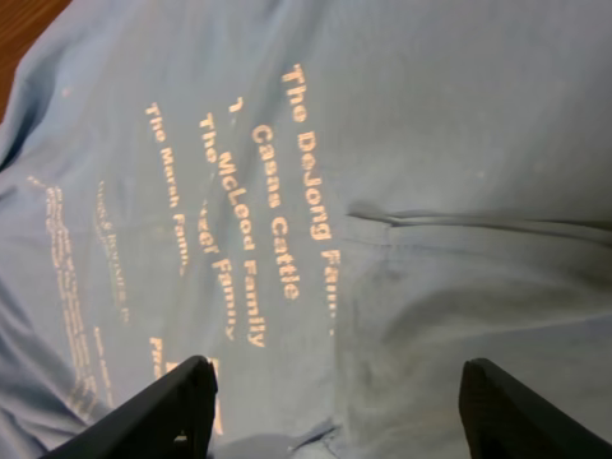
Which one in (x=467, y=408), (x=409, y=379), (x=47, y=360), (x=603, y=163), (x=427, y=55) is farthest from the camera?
(x=47, y=360)

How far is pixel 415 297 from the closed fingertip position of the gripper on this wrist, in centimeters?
6.7

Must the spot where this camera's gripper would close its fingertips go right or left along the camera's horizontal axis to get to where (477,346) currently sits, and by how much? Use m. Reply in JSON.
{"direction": "right", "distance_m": 0.053}

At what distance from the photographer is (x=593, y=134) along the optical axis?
0.373 feet

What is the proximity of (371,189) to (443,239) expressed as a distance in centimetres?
3.3

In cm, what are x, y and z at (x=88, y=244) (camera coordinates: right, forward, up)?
(-13.7, 27.2, -0.9)

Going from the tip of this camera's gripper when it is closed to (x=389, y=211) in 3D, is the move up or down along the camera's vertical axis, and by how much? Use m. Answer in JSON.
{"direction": "up", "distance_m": 0.041}

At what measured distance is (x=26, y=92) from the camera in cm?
29.0

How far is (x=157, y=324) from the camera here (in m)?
0.24

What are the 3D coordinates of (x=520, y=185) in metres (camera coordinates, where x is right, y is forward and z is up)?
(0.069, 0.127, 0.014)

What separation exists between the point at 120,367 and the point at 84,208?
0.10 metres

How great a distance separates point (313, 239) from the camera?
0.573ft

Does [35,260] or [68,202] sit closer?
[68,202]

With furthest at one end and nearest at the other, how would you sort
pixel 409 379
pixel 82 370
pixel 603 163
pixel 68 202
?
1. pixel 82 370
2. pixel 68 202
3. pixel 409 379
4. pixel 603 163

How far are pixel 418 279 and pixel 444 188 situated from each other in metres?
0.04

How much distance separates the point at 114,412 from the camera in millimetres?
69

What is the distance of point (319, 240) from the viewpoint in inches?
6.80

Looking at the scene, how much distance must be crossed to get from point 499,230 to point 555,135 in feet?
0.11

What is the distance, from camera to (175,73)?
0.21 m

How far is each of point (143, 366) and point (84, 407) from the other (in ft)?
0.28

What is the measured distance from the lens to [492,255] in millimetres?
134

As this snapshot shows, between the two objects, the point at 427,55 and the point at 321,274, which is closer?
the point at 427,55

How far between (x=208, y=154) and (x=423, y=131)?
106 millimetres

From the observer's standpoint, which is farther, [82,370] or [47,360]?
[47,360]

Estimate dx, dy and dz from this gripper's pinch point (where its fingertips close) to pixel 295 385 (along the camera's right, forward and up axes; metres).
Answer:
(-0.012, 0.097, -0.038)

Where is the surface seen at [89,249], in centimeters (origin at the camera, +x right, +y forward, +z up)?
(-13.7, 27.3, -1.3)

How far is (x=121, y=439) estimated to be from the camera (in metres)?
0.06
